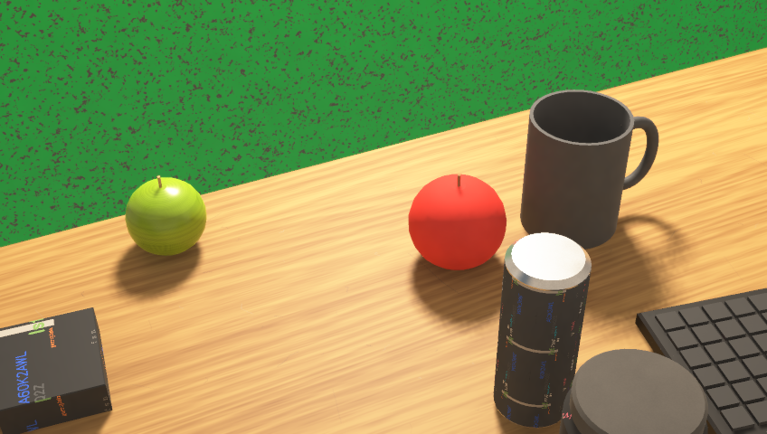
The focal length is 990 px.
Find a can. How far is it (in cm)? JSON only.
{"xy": [540, 327], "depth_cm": 60.9}
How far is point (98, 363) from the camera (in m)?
0.689
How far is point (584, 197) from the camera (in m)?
0.785
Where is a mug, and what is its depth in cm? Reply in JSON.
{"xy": [580, 172], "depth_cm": 77.0}
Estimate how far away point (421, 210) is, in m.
0.769
